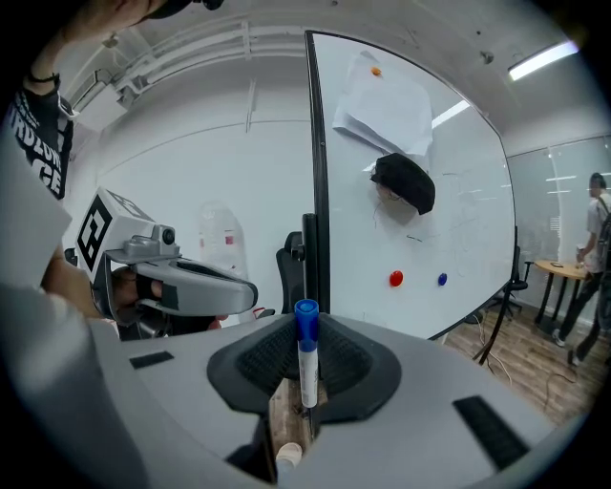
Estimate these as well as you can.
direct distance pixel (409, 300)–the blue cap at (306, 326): 26.3 cm
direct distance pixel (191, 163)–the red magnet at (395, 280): 170.1 cm
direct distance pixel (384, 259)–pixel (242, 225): 113.1 cm
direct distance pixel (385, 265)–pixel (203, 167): 154.0 cm
